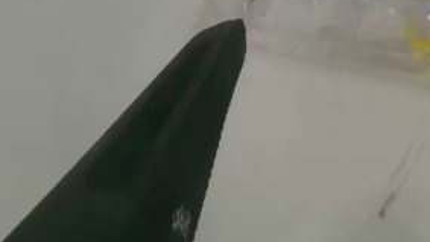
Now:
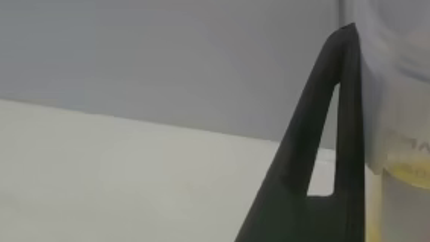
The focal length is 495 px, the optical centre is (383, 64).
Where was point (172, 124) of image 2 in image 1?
out of view
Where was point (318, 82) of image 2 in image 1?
on the gripper
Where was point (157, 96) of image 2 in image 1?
out of view
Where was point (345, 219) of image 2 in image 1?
on the gripper
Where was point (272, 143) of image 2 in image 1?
out of view
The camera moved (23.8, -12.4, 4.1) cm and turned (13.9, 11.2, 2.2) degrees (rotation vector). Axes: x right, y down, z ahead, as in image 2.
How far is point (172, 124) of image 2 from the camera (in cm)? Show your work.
Match in image 1: out of view, so can't triangulate
Depth ≈ 43.5 cm
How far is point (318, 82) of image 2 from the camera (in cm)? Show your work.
Match in image 1: it moves with the camera, so can't triangulate
Depth ≈ 10.4 cm
